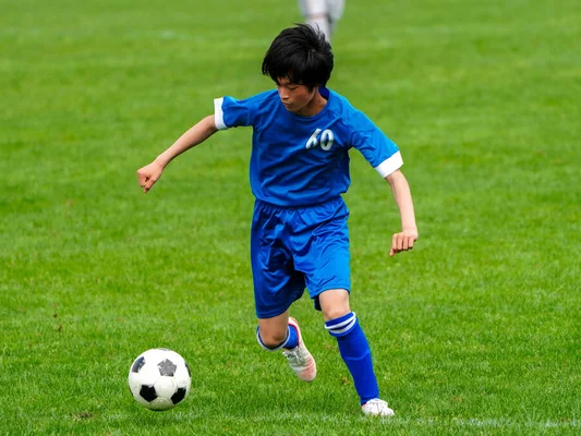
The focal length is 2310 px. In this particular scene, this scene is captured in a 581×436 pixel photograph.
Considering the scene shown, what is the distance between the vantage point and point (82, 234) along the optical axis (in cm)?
2301

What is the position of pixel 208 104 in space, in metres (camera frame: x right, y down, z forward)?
(-1.29, -1.80, 36.56)

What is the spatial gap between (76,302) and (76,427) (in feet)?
21.4

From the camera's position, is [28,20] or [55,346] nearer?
[55,346]

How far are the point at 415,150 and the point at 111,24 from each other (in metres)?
23.4

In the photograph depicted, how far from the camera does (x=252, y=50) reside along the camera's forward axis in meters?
44.7

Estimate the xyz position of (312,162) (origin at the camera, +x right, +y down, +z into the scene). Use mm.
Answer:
(117, -294, 12360)

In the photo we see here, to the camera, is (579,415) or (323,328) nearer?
(579,415)

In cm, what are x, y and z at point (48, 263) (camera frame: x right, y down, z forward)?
(-218, 41, 2079)

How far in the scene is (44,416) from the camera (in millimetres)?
12371

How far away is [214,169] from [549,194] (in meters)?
5.29

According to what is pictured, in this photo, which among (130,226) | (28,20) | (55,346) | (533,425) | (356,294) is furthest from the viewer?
(28,20)

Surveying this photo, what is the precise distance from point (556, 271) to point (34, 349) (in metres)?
5.41

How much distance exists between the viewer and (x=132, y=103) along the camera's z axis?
37336mm

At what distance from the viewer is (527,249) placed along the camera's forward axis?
20.9 meters

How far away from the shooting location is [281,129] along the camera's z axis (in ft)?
40.4

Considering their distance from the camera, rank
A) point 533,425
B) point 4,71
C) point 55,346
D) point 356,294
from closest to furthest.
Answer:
point 533,425
point 55,346
point 356,294
point 4,71

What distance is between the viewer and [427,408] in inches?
489

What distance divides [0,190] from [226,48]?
19.1m

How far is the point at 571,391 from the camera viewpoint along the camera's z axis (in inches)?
507

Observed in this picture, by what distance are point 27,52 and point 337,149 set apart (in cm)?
3309

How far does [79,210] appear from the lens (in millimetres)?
25071

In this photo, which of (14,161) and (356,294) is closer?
(356,294)
